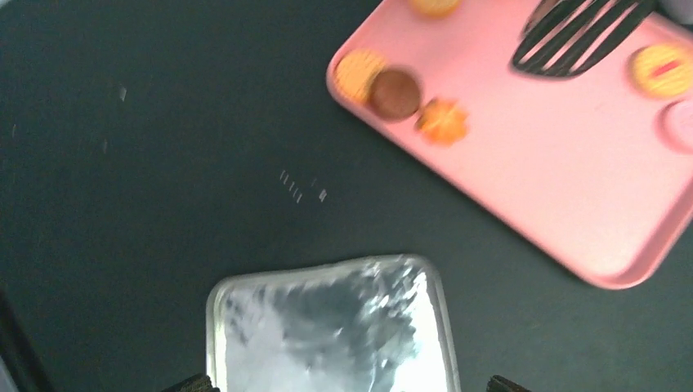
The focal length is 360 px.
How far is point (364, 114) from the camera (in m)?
0.308
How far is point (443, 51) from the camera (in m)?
0.321
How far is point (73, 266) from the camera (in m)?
0.314
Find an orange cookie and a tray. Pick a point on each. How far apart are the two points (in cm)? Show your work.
Orange cookie: pixel (359, 65), depth: about 31.4 cm
Tray: pixel (330, 328), depth: about 28.0 cm
Offset in the image plane: about 22.1 cm
Depth offset = 31.4 - 28.0 = 3.4 cm
Total distance = sqrt(offset in the image plane^2 + depth offset^2) = sqrt(22.1^2 + 3.4^2) = 22.4 cm
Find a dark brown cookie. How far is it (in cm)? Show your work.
Location: (395, 90)
Edge pixels: (369, 94), (421, 94)
Span in the image = 421 - 369 = 52 px
Real span: about 4.3 cm
Distance from the camera = focal length * real span / span in the image = 360 * 4.3 / 52 = 29.8 cm
